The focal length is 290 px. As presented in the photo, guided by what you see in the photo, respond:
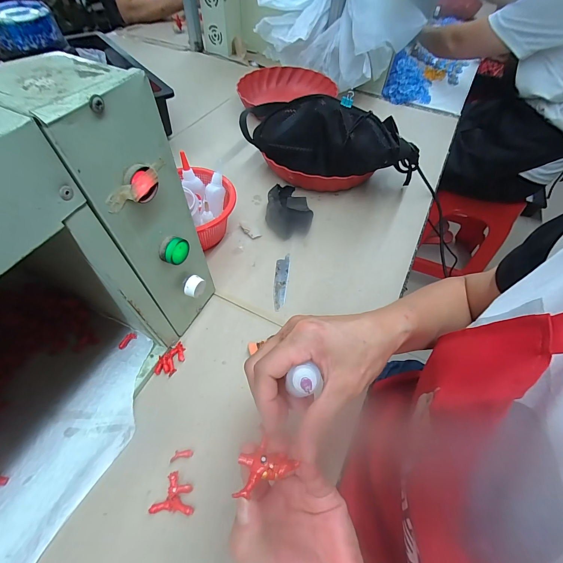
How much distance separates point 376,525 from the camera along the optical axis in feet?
1.04

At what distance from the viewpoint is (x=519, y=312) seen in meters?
0.21

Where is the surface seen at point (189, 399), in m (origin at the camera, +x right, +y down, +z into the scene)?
(-0.109, 0.141, 0.348)

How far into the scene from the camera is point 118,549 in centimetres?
27.2

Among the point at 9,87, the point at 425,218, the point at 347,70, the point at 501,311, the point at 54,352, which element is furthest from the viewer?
the point at 347,70

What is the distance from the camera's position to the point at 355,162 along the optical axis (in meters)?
0.50

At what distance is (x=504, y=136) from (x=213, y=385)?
101.1 cm

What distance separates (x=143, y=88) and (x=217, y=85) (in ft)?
3.00

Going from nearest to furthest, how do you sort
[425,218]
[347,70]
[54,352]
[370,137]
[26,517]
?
1. [26,517]
2. [54,352]
3. [370,137]
4. [425,218]
5. [347,70]

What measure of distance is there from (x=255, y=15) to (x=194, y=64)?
0.25 m

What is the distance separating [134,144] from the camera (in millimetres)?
219

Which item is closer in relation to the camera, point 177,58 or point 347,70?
point 347,70

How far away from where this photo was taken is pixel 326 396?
0.20 m

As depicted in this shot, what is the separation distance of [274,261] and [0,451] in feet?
1.26

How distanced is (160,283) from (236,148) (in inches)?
17.39

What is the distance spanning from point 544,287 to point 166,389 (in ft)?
1.24

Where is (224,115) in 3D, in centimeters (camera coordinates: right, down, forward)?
(-14.3, -41.2, 73.1)

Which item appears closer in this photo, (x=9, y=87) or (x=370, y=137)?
(x=9, y=87)

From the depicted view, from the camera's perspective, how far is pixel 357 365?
0.21 meters

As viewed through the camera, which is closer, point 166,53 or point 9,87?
point 9,87

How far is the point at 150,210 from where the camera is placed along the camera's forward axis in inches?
9.97

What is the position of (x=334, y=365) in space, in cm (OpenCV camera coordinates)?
(3.7, 5.8, 20.4)

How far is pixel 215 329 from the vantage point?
403mm
